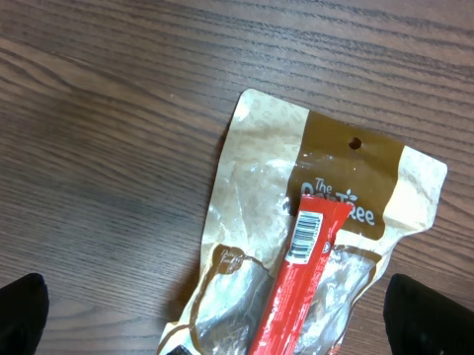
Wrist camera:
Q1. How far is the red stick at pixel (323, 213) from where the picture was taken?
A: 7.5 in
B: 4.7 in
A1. A

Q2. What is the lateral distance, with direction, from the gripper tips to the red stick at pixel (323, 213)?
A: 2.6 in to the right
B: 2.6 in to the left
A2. A

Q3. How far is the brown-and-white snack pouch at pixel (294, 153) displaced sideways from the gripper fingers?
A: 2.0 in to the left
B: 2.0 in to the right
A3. B

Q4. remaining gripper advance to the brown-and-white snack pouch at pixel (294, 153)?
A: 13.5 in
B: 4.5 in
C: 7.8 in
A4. B

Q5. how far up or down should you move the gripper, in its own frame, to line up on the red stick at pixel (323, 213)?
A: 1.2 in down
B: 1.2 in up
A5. A

